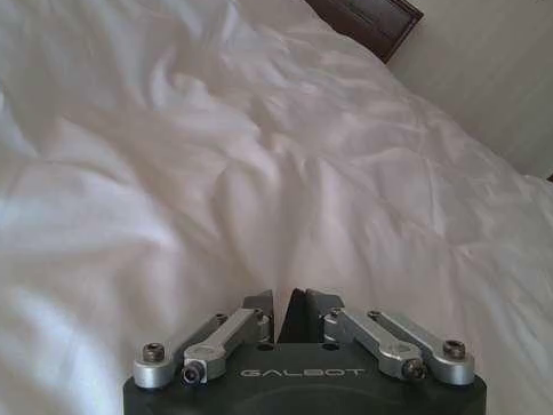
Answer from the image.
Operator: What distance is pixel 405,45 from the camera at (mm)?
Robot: 3182 millimeters
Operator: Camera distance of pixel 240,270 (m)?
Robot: 0.217 meters
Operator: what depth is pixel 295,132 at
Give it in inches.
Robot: 18.3 inches
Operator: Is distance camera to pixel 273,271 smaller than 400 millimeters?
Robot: yep
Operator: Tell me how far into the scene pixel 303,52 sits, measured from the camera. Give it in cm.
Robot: 77.0 centimeters
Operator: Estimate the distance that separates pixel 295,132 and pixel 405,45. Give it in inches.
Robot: 120.2 inches
